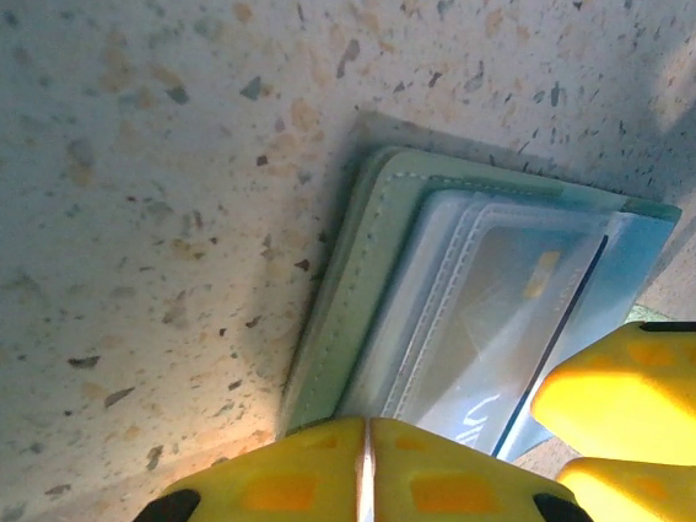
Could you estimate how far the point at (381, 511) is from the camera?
Roughly 59 mm.

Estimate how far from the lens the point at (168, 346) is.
Roughly 63 mm.

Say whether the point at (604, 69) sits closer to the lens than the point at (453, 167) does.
no

